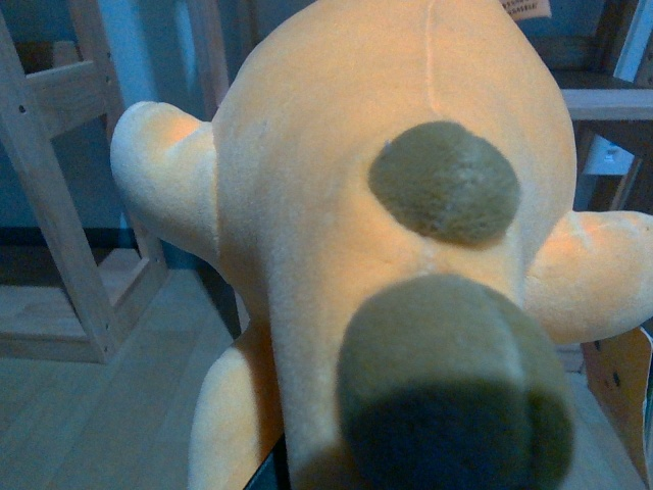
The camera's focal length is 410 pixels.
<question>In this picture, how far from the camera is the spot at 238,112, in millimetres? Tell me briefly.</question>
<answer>Measured from the camera, the spot at 238,112 is 102 mm away.</answer>
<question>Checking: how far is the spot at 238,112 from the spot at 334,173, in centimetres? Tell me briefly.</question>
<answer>The distance of the spot at 238,112 from the spot at 334,173 is about 4.7 cm.</answer>
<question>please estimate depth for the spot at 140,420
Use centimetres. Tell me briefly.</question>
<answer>The distance from the camera to the spot at 140,420 is 69.8 cm.</answer>
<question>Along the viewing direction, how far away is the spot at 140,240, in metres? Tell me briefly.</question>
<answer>The estimated depth of the spot at 140,240 from the camera is 0.952 m.</answer>
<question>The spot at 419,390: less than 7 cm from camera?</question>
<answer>Yes</answer>
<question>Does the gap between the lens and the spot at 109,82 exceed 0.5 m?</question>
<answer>Yes</answer>
